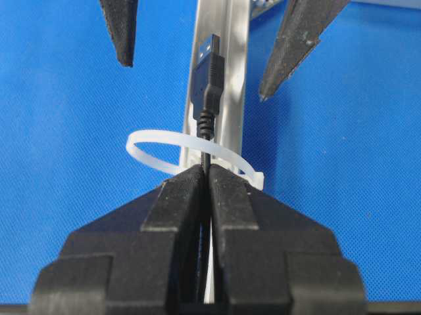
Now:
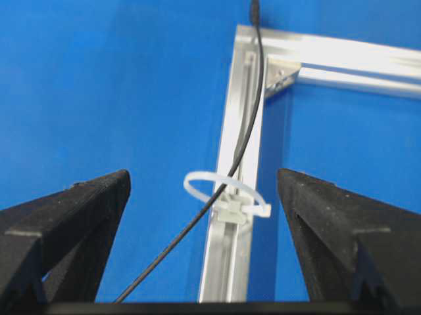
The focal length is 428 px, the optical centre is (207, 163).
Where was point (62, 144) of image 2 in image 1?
out of view
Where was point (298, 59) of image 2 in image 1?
out of view
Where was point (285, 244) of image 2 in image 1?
hidden
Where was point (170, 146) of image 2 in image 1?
[121, 91]
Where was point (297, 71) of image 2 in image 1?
out of view
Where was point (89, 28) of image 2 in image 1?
out of view
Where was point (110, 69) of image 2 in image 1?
out of view
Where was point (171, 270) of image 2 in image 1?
hidden
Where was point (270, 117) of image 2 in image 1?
[259, 45]
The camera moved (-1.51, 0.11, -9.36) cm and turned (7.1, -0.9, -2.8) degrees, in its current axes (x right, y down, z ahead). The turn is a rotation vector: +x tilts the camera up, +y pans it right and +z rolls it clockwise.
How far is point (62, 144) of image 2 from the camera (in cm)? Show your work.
In image 1: out of view, so can't triangulate
Estimated depth ≈ 33.9 cm
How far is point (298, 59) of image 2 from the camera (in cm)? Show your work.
In image 1: out of view, so can't triangulate
Estimated depth ≈ 35.9 cm
